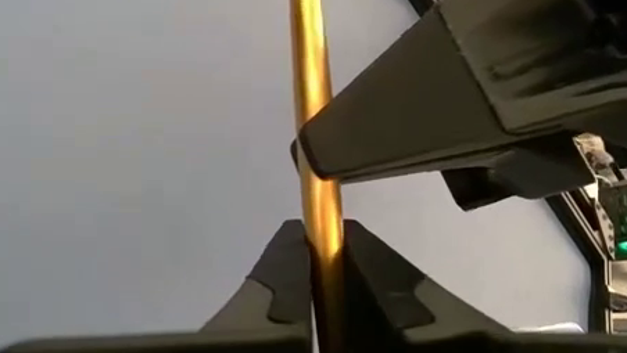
Input: Where along the depth axis is point (303, 270), counting from the camera? Roughly is fine. Don't use digits.
Output: Eight centimetres
Input: Estimate the distance from the camera to point (339, 244). Roughly is fine. Don't use digits.
Output: Nine centimetres
Input: Along the viewing direction, how far away is point (158, 0)? Roughly is fine. Don't use digits.
Output: Twenty-five centimetres
Input: How far off is point (556, 179) from whoever took this picture? Roughly is fine. Don't use digits.
Output: Twelve centimetres
